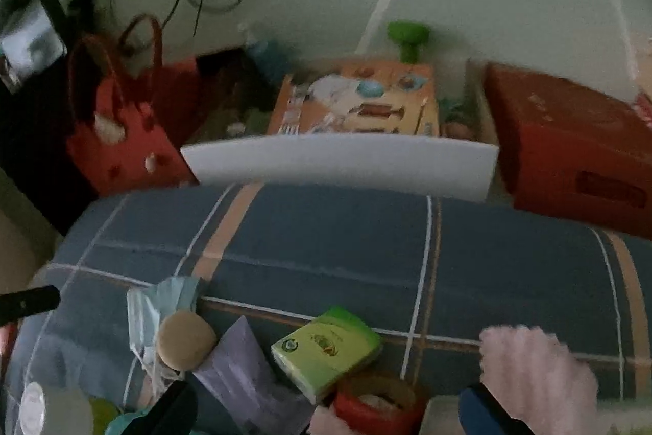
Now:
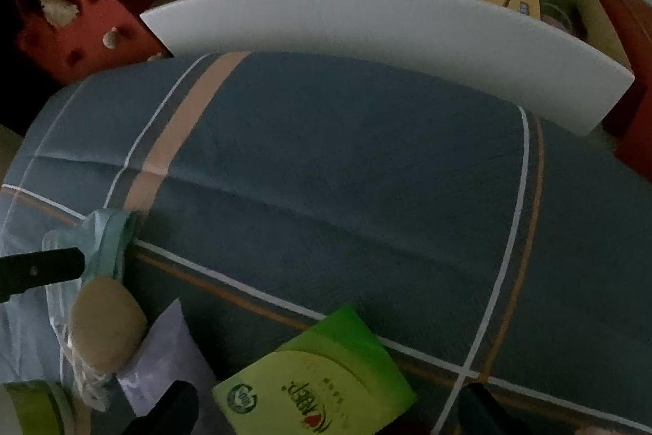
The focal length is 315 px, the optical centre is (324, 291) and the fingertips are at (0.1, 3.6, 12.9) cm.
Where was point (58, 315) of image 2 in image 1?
[138, 342]
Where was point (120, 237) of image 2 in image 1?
[194, 292]
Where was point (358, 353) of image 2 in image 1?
[348, 322]
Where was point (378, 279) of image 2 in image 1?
[354, 297]
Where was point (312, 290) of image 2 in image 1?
[318, 307]
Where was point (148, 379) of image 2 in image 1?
[222, 365]
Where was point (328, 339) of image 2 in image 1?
[331, 317]
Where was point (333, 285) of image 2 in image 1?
[329, 303]
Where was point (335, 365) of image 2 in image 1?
[336, 326]
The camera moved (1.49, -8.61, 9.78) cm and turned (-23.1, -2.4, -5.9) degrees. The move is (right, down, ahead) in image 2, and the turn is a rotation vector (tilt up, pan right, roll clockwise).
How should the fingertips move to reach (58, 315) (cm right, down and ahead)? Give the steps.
Match in image 1: (138, 342)
Lens distortion: large, but it has little effect on this depth
Corrected for the turn = (138, 342) rotated by (23.1, 2.4, 5.9) degrees = (153, 194)
Parallax in y = 194 - 315 = -121 px
Pixels from centre = 194 - 291 = -97 px
Depth = (focal length · move down - pixels from centre · move ahead) / parallax = (315 · (-8.61) - (-97) · 9.78) / (-121) = (-2712.15 - (-948.66)) / (-121) = -1763.49 / (-121) = 14.6 cm
Right of the camera ≈ -17.0 cm
Down from the camera ≈ 1.5 cm
Offset = (right, down, depth) - fingertips = (-17.0, 1.5, 14.6) - (0.1, 3.6, 12.9) = (-17.1, -2.1, 1.7) cm
Between the fingers? no
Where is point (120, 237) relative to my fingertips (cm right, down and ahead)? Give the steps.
Match in image 1: (194, 292)
Lens distortion: too large to triangulate
Depth by eye ≈ 14.9 cm
Right of the camera ≈ -11.6 cm
Down from the camera ≈ -3.1 cm
Offset = (right, down, depth) - fingertips = (-11.6, -3.1, 14.9) - (0.1, 3.6, 12.9) = (-11.7, -6.7, 2.0) cm
Between the fingers? no
